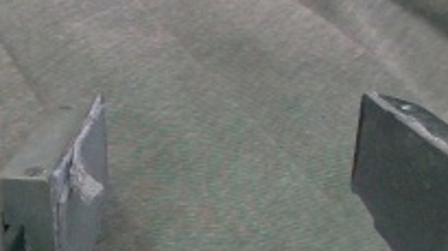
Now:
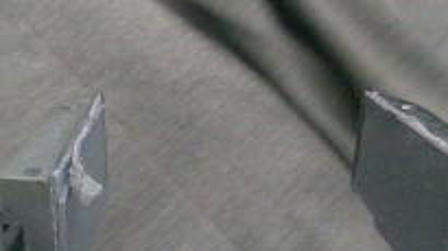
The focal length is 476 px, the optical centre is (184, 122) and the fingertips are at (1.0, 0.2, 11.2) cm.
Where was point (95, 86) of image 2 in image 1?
[206, 63]
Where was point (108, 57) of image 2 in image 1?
[217, 38]
